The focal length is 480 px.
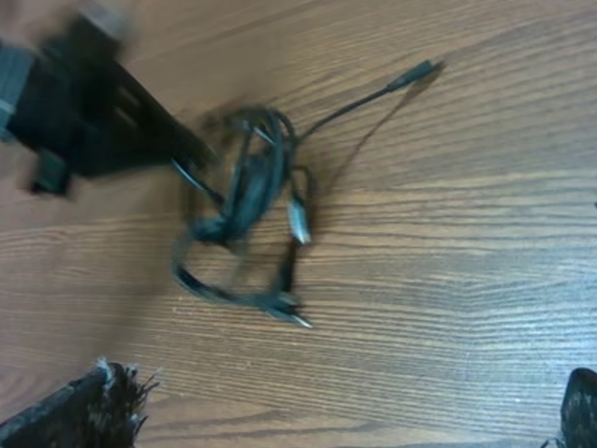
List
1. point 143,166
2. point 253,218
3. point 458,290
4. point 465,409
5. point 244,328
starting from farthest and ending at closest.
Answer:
point 253,218, point 244,328, point 143,166, point 458,290, point 465,409

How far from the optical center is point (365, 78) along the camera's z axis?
1.315 ft

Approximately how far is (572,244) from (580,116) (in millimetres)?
87

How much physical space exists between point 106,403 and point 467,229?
0.872 ft

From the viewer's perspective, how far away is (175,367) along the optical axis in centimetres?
41.0

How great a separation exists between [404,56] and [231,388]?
299 mm

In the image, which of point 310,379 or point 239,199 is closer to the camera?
point 310,379

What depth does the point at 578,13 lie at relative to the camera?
0.313 meters

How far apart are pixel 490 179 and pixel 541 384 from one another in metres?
0.133

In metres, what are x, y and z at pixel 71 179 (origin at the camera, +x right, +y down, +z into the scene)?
(-0.143, -0.028, 0.321)

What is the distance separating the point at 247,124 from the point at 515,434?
0.343 m

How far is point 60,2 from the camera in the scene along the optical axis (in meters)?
0.790

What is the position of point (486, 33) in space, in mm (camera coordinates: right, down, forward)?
(145, -147, 350)

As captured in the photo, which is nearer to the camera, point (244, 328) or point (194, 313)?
point (244, 328)

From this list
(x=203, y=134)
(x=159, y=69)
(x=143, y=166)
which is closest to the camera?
(x=143, y=166)

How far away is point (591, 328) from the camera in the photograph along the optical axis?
25.0cm

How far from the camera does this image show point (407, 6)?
0.403 metres

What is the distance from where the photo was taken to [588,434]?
0.258 feet

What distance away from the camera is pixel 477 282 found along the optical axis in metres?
0.294

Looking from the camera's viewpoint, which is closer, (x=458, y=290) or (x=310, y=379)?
(x=458, y=290)

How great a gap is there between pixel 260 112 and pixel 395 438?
30.7 centimetres

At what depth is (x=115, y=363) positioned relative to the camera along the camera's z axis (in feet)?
1.511

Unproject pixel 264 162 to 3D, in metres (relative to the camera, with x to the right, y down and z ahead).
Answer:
(-0.028, -0.054, 0.423)
